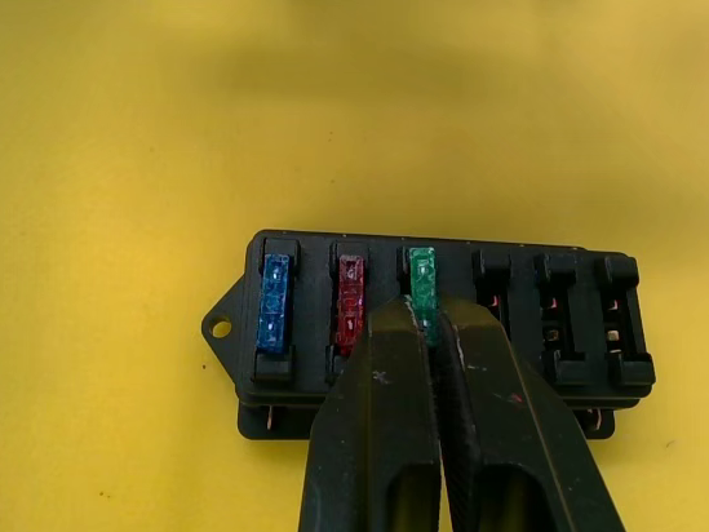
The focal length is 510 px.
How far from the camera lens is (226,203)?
0.442ft

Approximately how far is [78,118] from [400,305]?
10.5 cm

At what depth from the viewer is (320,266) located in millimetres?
118

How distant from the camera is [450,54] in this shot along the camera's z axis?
158 millimetres

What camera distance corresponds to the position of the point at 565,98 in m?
0.158

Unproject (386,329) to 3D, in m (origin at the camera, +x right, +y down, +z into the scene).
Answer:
(0.005, 0.010, 0.080)

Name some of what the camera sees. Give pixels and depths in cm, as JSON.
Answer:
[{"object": "blue fuse", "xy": [275, 304], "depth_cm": 10.9}, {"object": "red fuse", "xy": [348, 304], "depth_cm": 11.3}]

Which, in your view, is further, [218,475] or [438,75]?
[438,75]

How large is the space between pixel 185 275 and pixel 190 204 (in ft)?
0.064

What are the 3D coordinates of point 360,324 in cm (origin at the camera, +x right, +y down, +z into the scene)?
(0.1, 1.3, 11.1)

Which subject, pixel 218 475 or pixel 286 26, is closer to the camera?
pixel 218 475

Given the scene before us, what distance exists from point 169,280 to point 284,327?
3.7cm

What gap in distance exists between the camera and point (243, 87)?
0.480ft

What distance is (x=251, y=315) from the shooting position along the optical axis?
0.112 metres

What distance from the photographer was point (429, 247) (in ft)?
0.392

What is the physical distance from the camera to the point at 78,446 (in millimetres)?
114

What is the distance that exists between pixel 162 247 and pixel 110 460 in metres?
0.050
